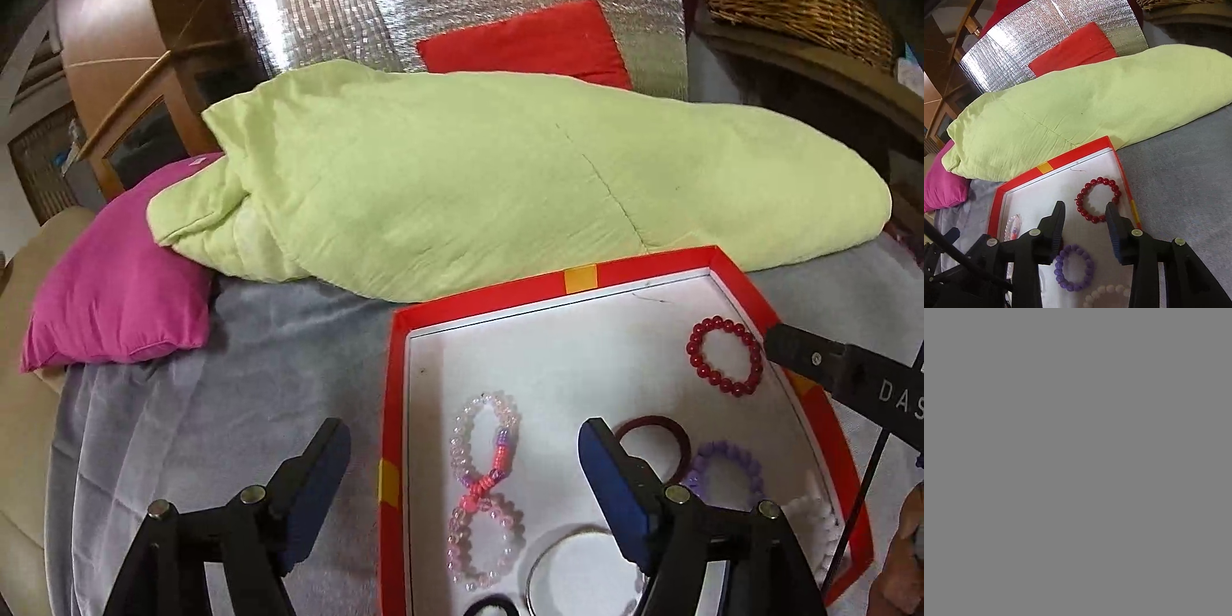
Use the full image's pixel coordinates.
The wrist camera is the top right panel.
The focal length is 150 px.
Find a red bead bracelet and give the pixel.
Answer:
[1097,199]

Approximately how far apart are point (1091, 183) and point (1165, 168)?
0.344 ft

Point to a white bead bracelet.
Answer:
(1104,290)

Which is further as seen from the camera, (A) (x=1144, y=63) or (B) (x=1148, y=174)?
(A) (x=1144, y=63)

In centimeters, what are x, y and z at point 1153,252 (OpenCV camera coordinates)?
(3.9, 5.0, 5.5)

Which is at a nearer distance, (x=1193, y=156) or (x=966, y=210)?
(x=1193, y=156)

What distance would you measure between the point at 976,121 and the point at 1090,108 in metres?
0.291

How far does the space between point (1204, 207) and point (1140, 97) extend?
0.564 ft

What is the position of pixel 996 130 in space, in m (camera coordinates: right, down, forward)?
(-0.165, -0.049, 0.258)

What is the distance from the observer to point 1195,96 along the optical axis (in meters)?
0.157

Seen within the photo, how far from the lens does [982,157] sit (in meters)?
0.279

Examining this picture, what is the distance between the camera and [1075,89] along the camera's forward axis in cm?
22.4

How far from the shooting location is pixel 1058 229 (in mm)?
88

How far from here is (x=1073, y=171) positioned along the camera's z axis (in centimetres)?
24.1

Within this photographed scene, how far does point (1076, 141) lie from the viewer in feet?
0.812

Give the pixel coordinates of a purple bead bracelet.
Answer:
(1074, 270)

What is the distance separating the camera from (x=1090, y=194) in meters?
0.196

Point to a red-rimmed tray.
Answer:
(1110, 148)

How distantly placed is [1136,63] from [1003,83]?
802 millimetres

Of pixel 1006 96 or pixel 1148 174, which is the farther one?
pixel 1006 96

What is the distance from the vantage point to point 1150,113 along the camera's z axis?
0.622 feet
